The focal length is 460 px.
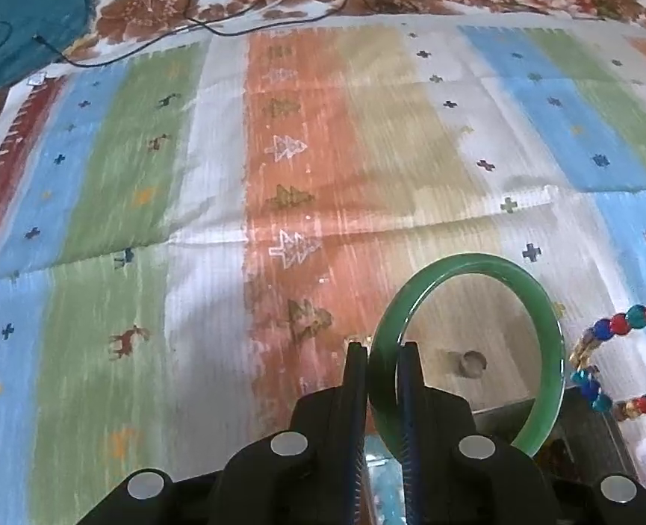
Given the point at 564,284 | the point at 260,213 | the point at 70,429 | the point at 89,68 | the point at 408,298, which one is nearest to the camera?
the point at 408,298

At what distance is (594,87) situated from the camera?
20.43 inches

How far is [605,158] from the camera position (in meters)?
0.426

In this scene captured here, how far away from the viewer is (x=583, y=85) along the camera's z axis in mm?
520

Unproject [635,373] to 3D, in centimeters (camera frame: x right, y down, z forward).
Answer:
(22.7, 8.6, 27.4)

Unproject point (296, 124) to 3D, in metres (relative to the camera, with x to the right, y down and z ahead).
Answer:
(-0.031, -0.148, 0.478)

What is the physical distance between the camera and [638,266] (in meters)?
0.337

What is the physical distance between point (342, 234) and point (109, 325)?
207mm

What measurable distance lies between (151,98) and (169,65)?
82 mm

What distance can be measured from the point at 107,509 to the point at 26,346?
1.133ft

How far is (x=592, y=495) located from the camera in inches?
2.39

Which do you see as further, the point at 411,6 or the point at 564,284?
the point at 411,6

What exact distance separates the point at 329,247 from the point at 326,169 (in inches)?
3.83

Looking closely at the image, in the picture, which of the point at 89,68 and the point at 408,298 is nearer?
the point at 408,298

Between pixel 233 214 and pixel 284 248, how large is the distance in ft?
0.206

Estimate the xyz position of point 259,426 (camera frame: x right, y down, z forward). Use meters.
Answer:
(-0.043, 0.105, 0.283)

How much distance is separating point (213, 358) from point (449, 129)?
330mm

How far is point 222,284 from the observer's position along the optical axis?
35.5cm

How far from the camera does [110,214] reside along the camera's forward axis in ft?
1.350

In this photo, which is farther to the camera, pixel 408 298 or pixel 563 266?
pixel 563 266

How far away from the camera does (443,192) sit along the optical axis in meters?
0.403

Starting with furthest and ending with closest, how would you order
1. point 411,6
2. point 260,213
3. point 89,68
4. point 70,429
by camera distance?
point 411,6, point 89,68, point 260,213, point 70,429

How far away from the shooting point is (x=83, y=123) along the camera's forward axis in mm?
513
